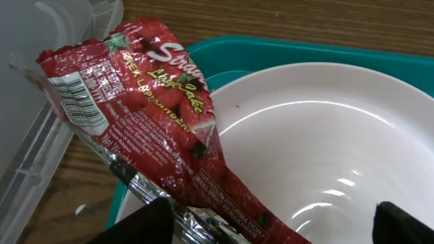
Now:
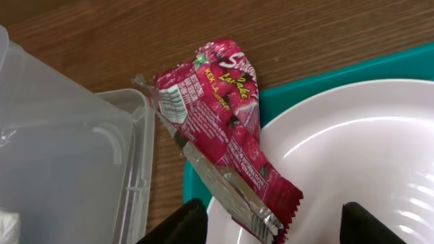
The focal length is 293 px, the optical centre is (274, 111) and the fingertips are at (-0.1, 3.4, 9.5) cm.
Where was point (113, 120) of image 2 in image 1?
[68, 3]
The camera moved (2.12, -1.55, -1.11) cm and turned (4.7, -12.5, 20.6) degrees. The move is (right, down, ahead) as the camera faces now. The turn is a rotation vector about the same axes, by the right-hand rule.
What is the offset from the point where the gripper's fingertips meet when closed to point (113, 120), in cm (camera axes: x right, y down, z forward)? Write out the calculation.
In image 1: (68, 3)
Lens distortion: small
Corrected for the turn = (68, 3) rotated by (-4.7, 12.5, -20.6) degrees = (137, 98)
Disparity in x = 137 − 113 = 24 px
Pixels from centre = 137 − 274 = -137 px
Depth = (focal length × move right − pixels from centre × move ahead) / disparity = (293 × 2.12 − (-137) × (-1.11)) / 24 = (621.16 − 152.07) / 24 = 469.09 / 24 = 19.5 cm
Right of the camera = (x − centre x) × depth / focal length = (113 − 274) × 19.5 / 293 = -10.7 cm
Down from the camera = (y − centre y) × depth / focal length = (120 − 111) × 19.5 / 293 = 0.6 cm
From the fingertips = (right, down, depth) − fingertips = (-10.7, 0.6, 19.5) − (-0.1, 3.4, 9.5) = (-10.6, -2.8, 10.0) cm
Between the fingers? no
